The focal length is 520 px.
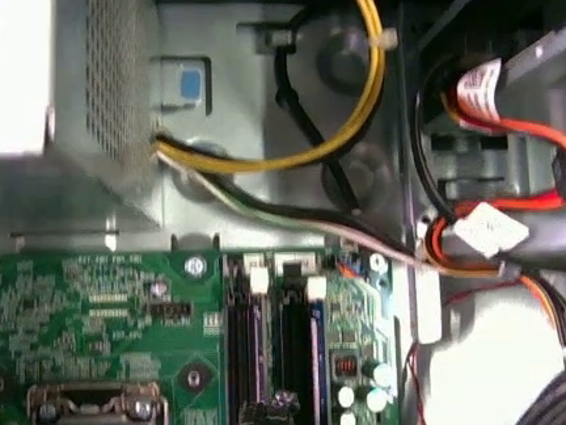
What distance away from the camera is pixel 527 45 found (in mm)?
155

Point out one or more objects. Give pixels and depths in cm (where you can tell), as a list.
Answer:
- yellow cable (374, 58)
- green board (15, 320): 19.2 cm

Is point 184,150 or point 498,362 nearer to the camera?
point 184,150

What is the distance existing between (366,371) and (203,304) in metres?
0.07

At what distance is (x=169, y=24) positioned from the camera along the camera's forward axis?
225 millimetres

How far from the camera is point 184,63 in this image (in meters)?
0.22

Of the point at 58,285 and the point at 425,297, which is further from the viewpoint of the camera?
the point at 425,297

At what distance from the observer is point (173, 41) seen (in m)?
0.22

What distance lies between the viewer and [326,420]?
0.635 feet

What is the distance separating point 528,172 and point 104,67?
193 mm

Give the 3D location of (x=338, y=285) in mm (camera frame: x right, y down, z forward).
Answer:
(22, 29, 211)

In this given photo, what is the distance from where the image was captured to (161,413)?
194 mm

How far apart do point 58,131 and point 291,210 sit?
14.5cm

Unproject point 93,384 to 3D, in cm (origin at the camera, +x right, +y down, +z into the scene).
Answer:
(-7.2, 6.6, 19.1)

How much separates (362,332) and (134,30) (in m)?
0.14

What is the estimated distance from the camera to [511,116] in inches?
7.76

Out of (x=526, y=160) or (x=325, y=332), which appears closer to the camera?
(x=325, y=332)

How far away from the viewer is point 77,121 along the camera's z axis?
0.255ft
